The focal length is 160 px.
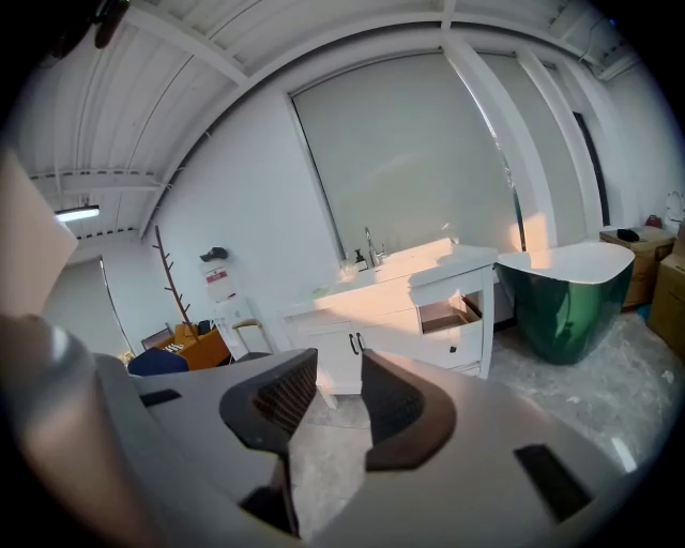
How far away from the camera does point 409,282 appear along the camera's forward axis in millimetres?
598

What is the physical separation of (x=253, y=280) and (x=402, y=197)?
1485 mm

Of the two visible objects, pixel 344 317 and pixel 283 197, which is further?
pixel 283 197

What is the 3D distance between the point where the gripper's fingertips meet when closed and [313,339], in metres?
0.76

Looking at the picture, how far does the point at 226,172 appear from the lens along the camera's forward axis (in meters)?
1.25

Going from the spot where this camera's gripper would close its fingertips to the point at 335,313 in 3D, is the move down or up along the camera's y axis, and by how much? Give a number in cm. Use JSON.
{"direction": "down", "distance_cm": 13.8}

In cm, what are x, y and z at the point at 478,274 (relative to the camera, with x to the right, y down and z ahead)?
(53.9, 1.5, 52.8)

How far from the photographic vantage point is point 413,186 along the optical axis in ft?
3.42

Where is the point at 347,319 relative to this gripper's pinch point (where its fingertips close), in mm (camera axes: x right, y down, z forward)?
(28, 166, 601)

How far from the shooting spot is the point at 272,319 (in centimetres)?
147.6

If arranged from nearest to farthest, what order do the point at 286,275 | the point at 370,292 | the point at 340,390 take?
the point at 370,292 → the point at 340,390 → the point at 286,275

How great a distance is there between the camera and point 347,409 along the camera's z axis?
2.831 feet

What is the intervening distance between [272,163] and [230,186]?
53.5 cm

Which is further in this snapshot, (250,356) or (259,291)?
(259,291)

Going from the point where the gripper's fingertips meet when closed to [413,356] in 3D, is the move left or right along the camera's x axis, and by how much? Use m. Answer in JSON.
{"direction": "right", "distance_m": 0.345}

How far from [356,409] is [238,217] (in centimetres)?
181.0

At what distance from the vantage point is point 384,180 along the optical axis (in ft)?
3.56

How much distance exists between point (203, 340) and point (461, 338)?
7.938 feet

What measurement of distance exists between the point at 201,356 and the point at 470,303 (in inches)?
101.14

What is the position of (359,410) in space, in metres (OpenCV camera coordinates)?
(0.104, 0.884, 0.831)

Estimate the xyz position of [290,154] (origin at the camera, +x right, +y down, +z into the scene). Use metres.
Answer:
(-0.403, -0.901, 1.064)

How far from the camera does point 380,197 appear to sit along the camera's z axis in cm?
112.3

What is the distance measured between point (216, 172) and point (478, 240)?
2502 mm

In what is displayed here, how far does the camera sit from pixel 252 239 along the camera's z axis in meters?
1.32

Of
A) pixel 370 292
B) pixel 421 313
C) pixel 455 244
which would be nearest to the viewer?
pixel 370 292

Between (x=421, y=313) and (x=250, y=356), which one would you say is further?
(x=250, y=356)

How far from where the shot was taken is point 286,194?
3.764ft
